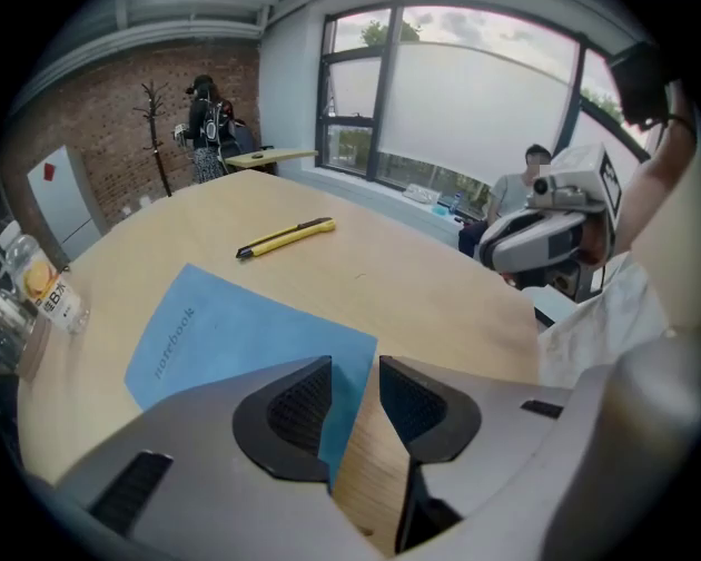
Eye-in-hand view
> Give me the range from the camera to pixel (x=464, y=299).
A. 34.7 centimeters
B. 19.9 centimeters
B. 19.9 centimeters
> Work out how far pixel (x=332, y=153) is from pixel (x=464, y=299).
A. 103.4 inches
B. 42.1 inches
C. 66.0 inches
A. 103.4 inches
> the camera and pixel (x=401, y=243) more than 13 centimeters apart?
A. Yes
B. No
A. Yes
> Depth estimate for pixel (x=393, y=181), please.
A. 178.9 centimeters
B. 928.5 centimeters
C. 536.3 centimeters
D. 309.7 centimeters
A. 178.9 centimeters
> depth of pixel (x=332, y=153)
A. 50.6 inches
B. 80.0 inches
B. 80.0 inches
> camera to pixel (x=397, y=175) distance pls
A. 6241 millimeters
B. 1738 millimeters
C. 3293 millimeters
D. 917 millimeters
B. 1738 millimeters
